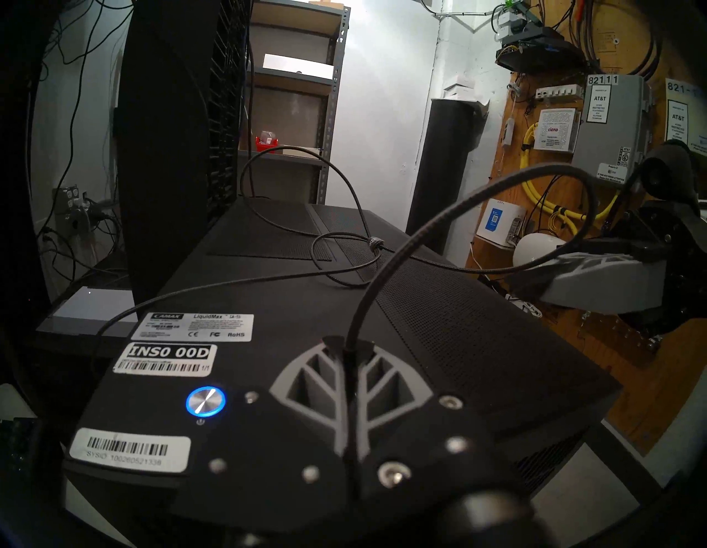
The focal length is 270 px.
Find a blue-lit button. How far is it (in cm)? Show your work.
Location: (205, 400)
Endpoints: (185, 407), (225, 397)
Size in pixels = sqrt((225 - 185)^2 + (407 - 397)^2) = 41 px
Real size: about 1.8 cm
Distance from the camera = focal length * real size / size in pixels = 270 * 1.8 / 41 = 11.9 cm
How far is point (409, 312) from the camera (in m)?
0.22
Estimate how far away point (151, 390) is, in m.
0.11
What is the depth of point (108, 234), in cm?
120.2
